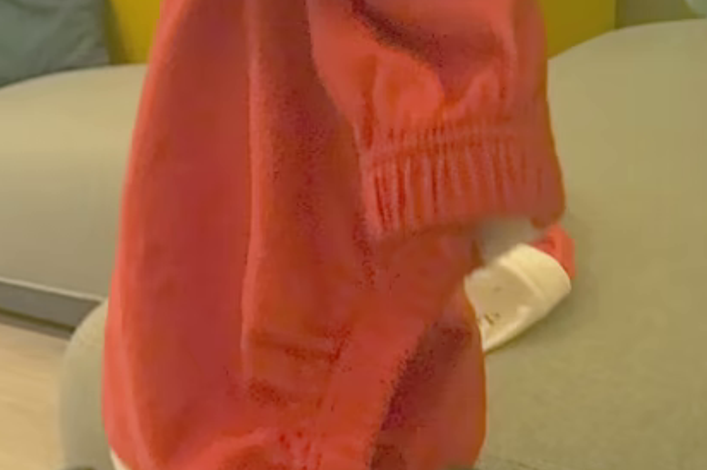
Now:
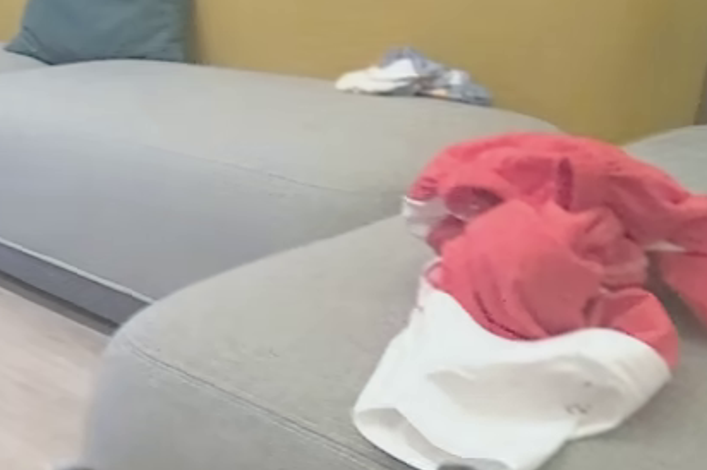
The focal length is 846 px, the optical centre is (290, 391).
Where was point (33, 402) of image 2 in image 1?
[26, 420]
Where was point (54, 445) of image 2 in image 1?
[49, 454]
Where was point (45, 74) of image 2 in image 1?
out of view
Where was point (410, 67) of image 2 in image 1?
hidden
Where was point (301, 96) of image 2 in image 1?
hidden
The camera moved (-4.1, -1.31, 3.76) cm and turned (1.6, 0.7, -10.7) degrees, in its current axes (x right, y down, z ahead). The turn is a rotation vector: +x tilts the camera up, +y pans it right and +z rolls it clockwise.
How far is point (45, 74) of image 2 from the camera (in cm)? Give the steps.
In image 1: out of view, so can't triangulate
Depth by eye: about 155.8 cm
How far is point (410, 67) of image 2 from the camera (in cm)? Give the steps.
In image 1: hidden, so can't triangulate
Depth by eye: about 132.5 cm
